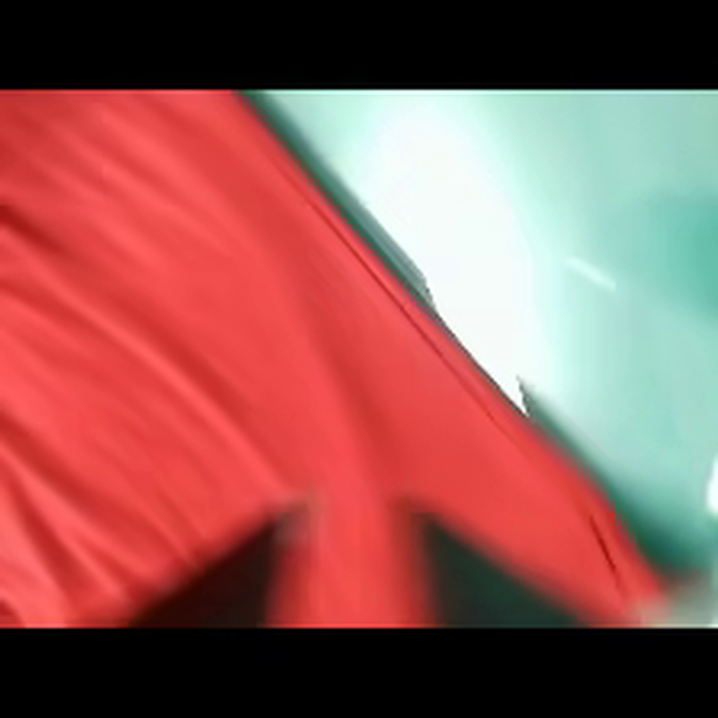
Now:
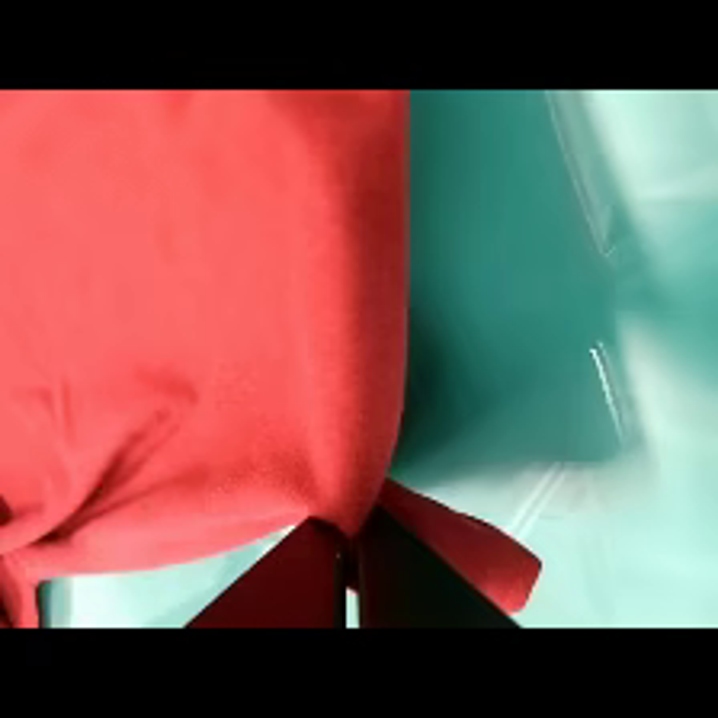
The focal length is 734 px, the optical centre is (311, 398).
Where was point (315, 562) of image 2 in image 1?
on the gripper
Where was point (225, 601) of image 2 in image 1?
on the gripper
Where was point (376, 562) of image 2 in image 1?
on the gripper
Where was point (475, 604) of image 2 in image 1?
on the gripper
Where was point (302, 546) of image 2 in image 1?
on the gripper
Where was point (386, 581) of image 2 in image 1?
on the gripper
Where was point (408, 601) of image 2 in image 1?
on the gripper
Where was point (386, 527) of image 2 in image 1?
on the gripper
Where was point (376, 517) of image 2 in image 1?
on the gripper
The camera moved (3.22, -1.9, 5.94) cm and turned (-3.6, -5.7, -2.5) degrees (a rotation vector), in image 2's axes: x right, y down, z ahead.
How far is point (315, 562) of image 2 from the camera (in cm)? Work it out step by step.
In image 1: it moves with the camera, so can't triangulate
Depth by eye ≈ 12.7 cm
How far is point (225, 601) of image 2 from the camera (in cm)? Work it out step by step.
In image 1: it moves with the camera, so can't triangulate
Depth by eye ≈ 11.3 cm
